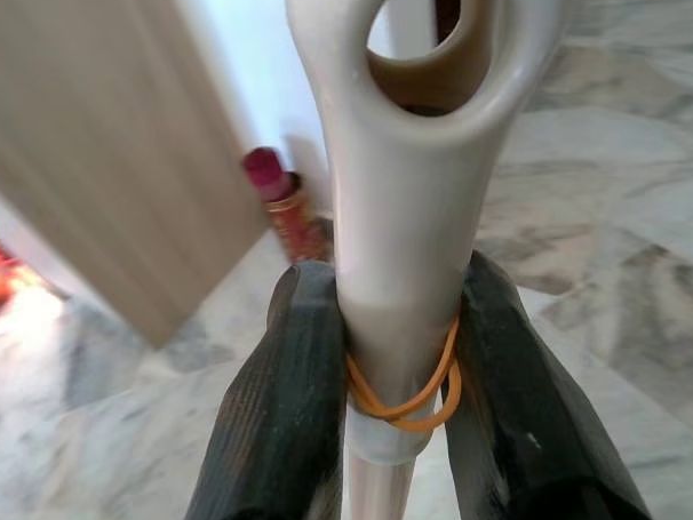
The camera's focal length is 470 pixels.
* **distance camera to pixel (31, 501):** 89.1cm.
* **pixel (28, 457) depth value:** 95.3cm.
* **closer to viewer pixel (56, 440) vs pixel (457, 249):** Pixel (457, 249).
* **pixel (289, 213) distance from viewpoint:** 97.5cm.
* **camera-to-pixel (61, 417) distance:** 99.9cm.
* **pixel (544, 241) depth:** 103.6cm.
